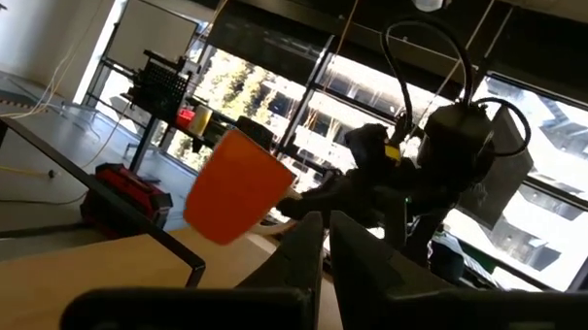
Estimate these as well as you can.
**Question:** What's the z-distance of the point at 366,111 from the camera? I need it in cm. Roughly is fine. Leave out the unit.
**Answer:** 334

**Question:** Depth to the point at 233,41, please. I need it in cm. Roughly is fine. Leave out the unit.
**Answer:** 366

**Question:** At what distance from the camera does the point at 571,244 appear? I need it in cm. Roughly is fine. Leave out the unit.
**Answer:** 299

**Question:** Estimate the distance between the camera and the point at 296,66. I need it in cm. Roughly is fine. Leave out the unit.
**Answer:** 348

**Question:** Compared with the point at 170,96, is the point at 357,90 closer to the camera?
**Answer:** no

